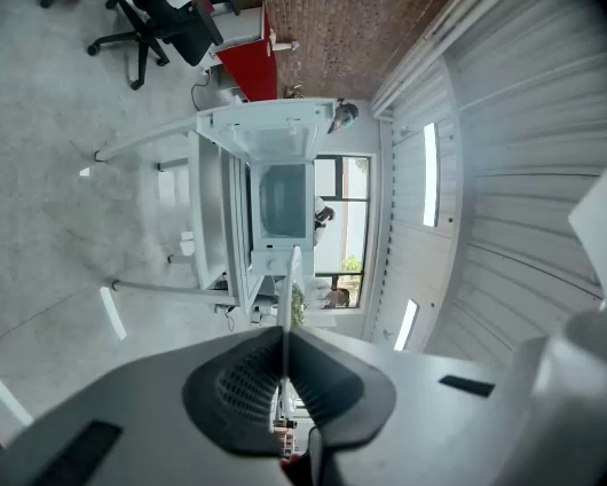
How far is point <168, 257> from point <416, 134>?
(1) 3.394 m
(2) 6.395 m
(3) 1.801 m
(1) 3.394 m
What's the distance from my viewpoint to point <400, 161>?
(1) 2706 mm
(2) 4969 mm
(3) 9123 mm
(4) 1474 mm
(1) 2706 mm
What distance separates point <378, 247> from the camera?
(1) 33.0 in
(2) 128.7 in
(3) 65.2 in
(2) 128.7 in
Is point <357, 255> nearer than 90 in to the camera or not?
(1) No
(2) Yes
(1) No
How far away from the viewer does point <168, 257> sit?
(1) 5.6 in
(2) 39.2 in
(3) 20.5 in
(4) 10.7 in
(2) 39.2 in
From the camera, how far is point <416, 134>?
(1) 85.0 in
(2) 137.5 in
(1) 85.0 in
